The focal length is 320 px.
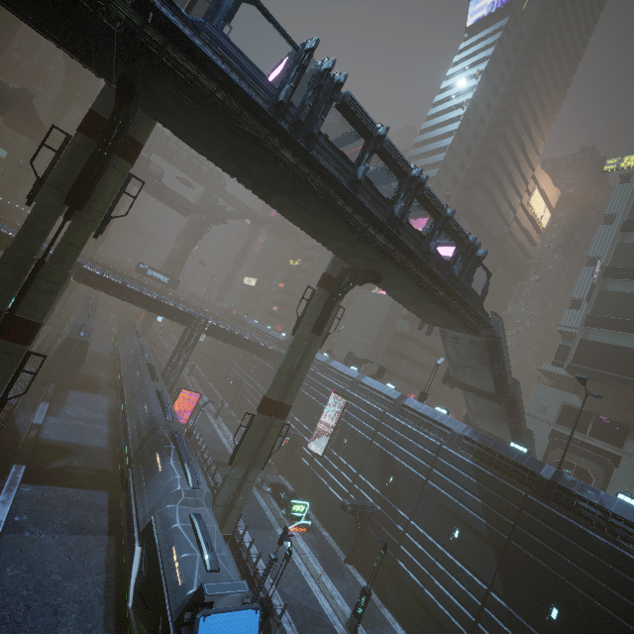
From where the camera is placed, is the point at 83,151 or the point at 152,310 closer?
the point at 83,151

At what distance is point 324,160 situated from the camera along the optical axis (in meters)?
13.2

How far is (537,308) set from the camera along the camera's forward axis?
7525 centimetres

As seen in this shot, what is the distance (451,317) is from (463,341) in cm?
545

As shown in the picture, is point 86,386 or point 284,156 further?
point 86,386

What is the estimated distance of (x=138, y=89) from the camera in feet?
36.4

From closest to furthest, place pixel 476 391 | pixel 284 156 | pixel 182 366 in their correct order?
pixel 284 156 < pixel 476 391 < pixel 182 366

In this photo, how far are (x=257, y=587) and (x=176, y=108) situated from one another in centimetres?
2265

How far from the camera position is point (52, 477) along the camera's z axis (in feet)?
69.9

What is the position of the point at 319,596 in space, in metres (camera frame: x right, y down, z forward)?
(0.16, 18.18, 20.59)

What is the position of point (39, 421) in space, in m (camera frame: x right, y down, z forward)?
(-22.15, 8.33, 25.27)

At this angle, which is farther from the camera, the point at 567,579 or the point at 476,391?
the point at 476,391

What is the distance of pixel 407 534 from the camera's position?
77.0 ft

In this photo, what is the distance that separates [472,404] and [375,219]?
79.3ft

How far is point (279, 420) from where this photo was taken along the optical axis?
68.9ft

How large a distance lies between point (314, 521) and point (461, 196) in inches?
2022

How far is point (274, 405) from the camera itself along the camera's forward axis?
20547mm

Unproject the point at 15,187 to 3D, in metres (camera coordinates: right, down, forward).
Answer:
(-60.01, -25.72, 63.06)

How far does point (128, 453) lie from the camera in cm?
2286

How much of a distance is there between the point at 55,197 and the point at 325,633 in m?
26.1

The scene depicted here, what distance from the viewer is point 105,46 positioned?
1034 cm

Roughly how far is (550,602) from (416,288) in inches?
720

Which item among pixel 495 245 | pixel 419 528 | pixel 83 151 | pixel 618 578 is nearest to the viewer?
pixel 83 151
